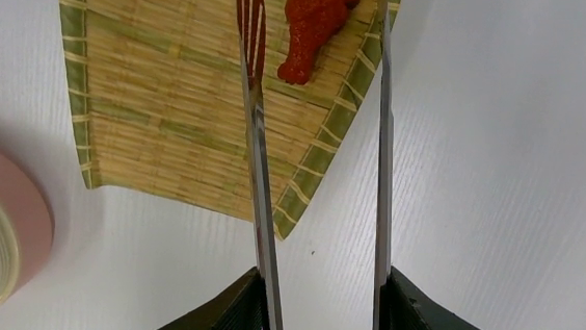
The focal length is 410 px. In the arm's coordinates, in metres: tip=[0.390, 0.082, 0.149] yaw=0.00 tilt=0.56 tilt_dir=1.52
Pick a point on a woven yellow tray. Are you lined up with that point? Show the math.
Woven yellow tray: pixel (151, 31)
Where the gripper would land: (318, 184)
Gap right in the image ~ -0.095 m
Gap up in the image ~ 0.092 m
Image right, in the arm's axes = (cos(yaw), sin(yaw)) = (cos(0.00), sin(0.00)) = (1.000, 0.000)
Image up, in the arm's axes = (-sin(yaw), cos(yaw)) = (0.000, 1.000)
Move = gap right * image right + gap up * image up = -0.095 * (1.000, 0.000) + 0.092 * (0.000, 1.000) = (-0.095, 0.092) m
Goal = tip + move = (0.390, 0.082) + (-0.095, 0.092) = (0.295, 0.174) m
Length of the move = sqrt((-0.095)**2 + 0.092**2) = 0.132 m
Lined up (within 0.02 m)? 0.132 >= 0.02, so no
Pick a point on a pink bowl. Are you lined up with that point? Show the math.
Pink bowl: pixel (26, 222)
Where the gripper would land: (318, 184)
Gap right in the image ~ -0.181 m
Gap up in the image ~ -0.018 m
Image right, in the arm's axes = (cos(yaw), sin(yaw)) = (cos(0.00), sin(0.00)) = (1.000, 0.000)
Image up, in the arm's axes = (-sin(yaw), cos(yaw)) = (0.000, 1.000)
Move = gap right * image right + gap up * image up = -0.181 * (1.000, 0.000) + (-0.018) * (0.000, 1.000) = (-0.181, -0.018) m
Goal = tip + move = (0.390, 0.082) + (-0.181, -0.018) = (0.209, 0.064) m
Length of the move = sqrt((-0.181)**2 + (-0.018)**2) = 0.182 m
Lined up (within 0.02 m)? 0.182 >= 0.02, so no
